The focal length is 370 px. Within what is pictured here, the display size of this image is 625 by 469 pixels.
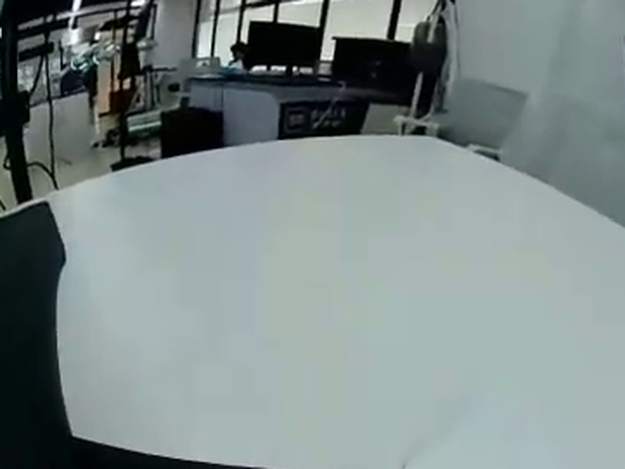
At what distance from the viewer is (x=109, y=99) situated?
506.2cm

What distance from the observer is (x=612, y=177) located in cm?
152.3

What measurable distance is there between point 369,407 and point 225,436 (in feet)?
0.199

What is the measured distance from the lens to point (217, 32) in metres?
5.321

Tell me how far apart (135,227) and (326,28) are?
4.163 meters

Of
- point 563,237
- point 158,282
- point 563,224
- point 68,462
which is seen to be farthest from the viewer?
point 563,224

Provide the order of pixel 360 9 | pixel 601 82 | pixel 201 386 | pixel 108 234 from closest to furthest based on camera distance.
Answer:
1. pixel 201 386
2. pixel 108 234
3. pixel 601 82
4. pixel 360 9

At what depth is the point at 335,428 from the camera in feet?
0.419

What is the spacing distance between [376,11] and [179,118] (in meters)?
2.227

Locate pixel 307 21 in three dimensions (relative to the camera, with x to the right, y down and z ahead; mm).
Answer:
(-139, -2615, 3906)

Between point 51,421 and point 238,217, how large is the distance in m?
0.208

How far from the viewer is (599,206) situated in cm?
162.7

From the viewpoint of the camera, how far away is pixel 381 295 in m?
0.211

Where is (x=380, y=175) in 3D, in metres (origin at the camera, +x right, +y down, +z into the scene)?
(0.078, -0.071, 0.427)

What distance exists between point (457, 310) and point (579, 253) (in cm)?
22.5

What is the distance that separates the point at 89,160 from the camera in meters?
3.467

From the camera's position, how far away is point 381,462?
11.4 centimetres

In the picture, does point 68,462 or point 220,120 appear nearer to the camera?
point 68,462

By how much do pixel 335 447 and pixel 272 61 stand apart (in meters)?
2.741

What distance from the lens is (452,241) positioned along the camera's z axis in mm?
289

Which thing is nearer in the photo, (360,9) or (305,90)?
(305,90)

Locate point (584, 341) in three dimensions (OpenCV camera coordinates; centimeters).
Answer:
(17.8, 6.1, 18.5)

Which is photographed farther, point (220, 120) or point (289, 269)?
point (220, 120)
